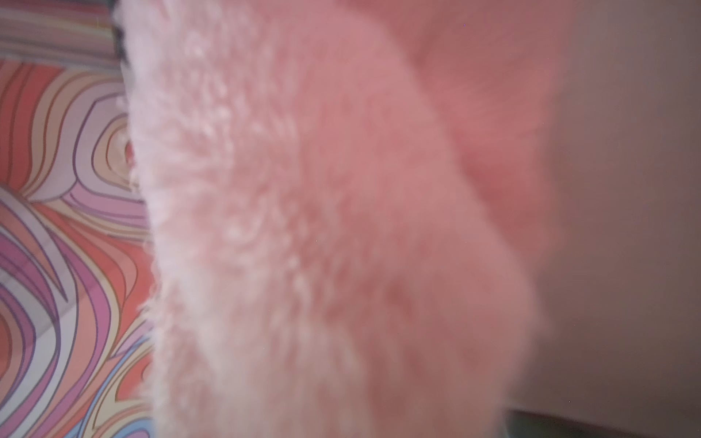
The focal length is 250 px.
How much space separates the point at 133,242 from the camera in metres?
0.577

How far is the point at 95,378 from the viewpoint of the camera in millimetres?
539

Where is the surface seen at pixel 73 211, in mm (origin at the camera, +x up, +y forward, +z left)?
(14, 509, 550)

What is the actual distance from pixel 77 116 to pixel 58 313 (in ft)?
1.247

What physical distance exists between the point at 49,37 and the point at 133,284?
1.584 feet

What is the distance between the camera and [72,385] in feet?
1.692

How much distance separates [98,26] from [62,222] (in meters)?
0.362

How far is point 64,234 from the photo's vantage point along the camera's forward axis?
502 mm

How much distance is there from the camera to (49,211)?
486mm

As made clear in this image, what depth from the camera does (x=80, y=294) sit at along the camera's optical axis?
52.0 centimetres

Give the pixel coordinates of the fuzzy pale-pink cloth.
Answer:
[322, 228]

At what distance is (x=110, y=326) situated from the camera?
55.4cm

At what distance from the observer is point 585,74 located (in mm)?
52

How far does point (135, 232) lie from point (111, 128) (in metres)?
0.222

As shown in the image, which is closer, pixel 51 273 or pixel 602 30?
pixel 602 30

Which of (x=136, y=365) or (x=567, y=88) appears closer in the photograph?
(x=567, y=88)

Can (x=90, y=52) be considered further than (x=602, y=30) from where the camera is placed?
Yes

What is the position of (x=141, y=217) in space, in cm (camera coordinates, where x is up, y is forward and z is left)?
(0.3, 58.7, 47.0)
